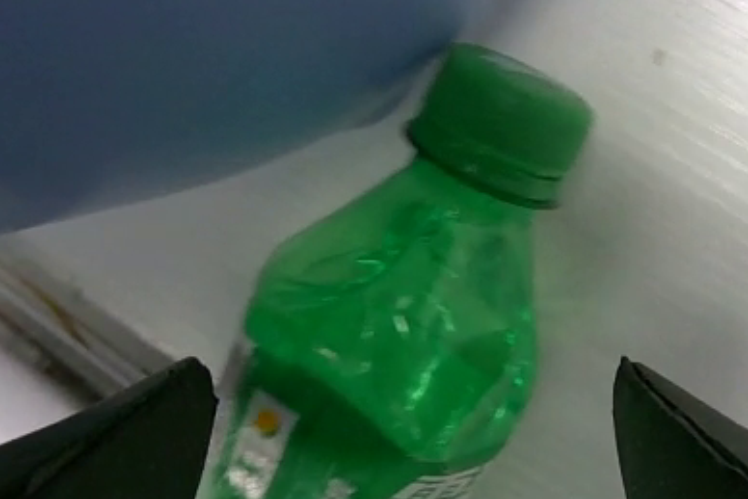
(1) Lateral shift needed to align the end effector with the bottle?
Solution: 4 mm to the left
